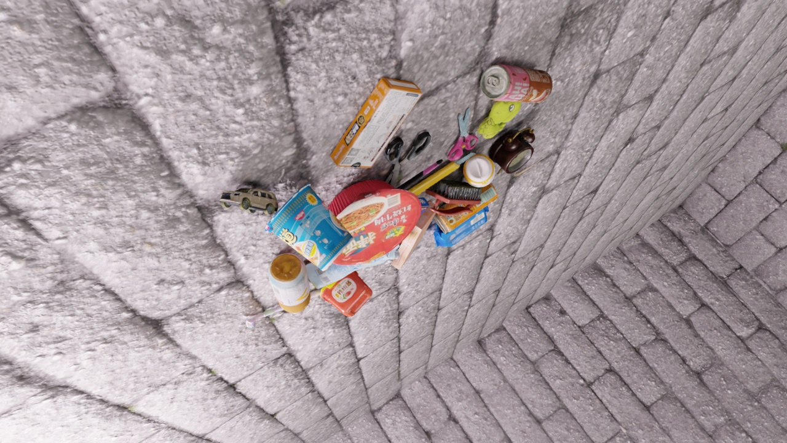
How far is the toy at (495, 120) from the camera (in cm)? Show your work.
Edges: (511, 101), (483, 138)
Actual size across the view ≈ 8.6 cm
Size in pixels = √((511 - 483)² + (138 - 101)²) = 46 px
Focal length ≈ 560 px
Depth = focal length × actual size / size in pixels = 560 × 8.6 / 46 = 104.7 cm
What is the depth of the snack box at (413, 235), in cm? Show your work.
Edges: (431, 210), (394, 267)
Actual size across the view ≈ 14.8 cm
Size in pixels = √((431 - 394)² + (267 - 210)²) = 68 px
Depth = focal length × actual size / size in pixels = 560 × 14.8 / 68 = 121.9 cm
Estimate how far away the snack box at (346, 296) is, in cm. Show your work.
Edges: (328, 302), (357, 273)
Actual size across the view ≈ 8.9 cm
Size in pixels = √((357 - 328)² + (302 - 273)²) = 41 px
Depth = focal length × actual size / size in pixels = 560 × 8.9 / 41 = 121.6 cm
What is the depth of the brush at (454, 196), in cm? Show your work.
Edges: (426, 192), (481, 199)
Actual size across the view ≈ 11.5 cm
Size in pixels = √((481 - 426)² + (199 - 192)²) = 55 px
Depth = focal length × actual size / size in pixels = 560 × 11.5 / 55 = 117.1 cm
